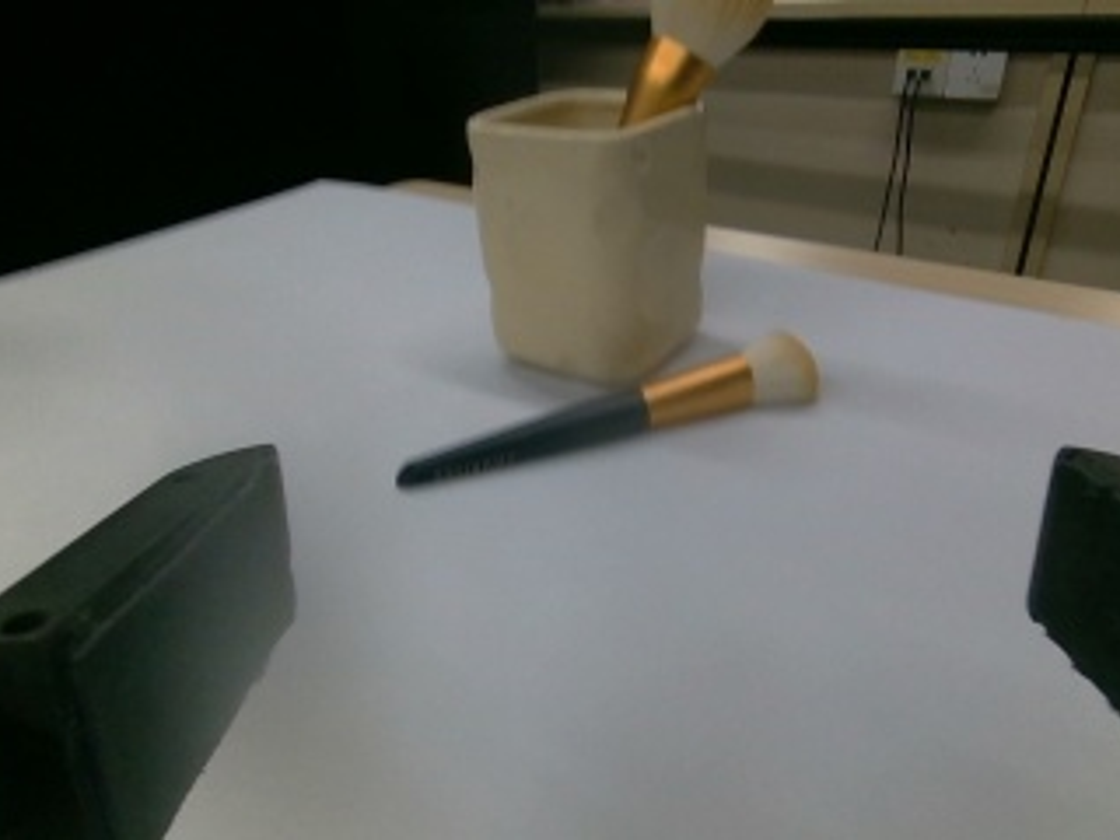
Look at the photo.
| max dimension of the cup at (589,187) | 13.5 cm |
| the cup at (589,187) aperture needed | 9.5 cm |
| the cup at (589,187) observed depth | 28.2 cm |
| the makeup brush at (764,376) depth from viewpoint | 30.5 cm |
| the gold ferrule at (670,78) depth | 30.3 cm |
